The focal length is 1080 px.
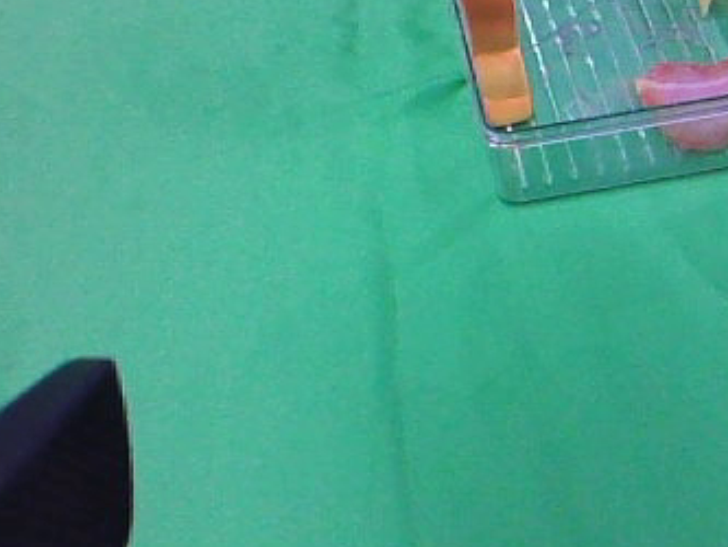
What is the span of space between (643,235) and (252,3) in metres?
0.233

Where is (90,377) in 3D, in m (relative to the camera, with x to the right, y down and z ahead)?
(-0.027, 0.010, 0.114)

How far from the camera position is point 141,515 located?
15.48 inches

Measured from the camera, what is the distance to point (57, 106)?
511 millimetres

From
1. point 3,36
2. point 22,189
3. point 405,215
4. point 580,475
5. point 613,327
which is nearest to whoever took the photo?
point 580,475

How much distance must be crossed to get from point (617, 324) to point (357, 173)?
130 millimetres

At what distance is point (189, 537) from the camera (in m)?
0.386

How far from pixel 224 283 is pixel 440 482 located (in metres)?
0.122

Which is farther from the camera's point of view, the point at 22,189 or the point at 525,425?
the point at 22,189

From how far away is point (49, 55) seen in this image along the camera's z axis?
1.742ft

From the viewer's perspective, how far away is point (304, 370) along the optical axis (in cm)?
41.5

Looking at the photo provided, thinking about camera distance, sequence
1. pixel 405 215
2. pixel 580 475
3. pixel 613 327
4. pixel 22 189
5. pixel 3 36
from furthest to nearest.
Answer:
pixel 3 36 → pixel 22 189 → pixel 405 215 → pixel 613 327 → pixel 580 475

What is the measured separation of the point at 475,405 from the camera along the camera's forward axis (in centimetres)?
39.8

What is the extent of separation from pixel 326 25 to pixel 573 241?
0.569 ft

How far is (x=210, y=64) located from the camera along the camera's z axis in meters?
0.514

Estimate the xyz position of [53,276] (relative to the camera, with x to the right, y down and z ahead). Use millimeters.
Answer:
(-125, 0, 455)

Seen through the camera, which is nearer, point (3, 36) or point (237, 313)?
point (237, 313)

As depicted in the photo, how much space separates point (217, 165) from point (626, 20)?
0.663 feet

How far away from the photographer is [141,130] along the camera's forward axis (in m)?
0.495

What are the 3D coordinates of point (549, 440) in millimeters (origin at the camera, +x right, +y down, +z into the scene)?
(66, 59, 386)

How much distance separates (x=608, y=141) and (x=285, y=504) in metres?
0.188

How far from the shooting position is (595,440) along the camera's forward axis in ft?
1.259
